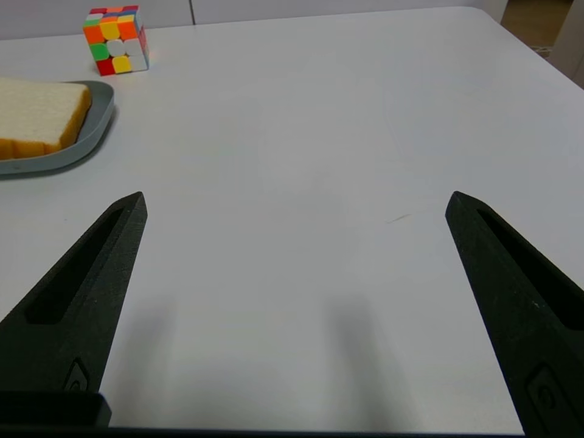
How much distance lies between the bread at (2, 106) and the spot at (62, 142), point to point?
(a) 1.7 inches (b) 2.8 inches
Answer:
(b)
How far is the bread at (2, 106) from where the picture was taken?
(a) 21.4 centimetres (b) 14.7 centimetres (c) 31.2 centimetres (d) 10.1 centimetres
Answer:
(c)
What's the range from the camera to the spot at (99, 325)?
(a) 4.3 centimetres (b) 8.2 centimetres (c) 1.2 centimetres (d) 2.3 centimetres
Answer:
(b)
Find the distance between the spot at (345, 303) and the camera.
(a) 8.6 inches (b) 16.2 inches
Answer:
(a)
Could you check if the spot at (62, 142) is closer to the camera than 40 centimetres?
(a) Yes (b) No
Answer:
(a)
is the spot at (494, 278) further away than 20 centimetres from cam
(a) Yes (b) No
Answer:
(b)
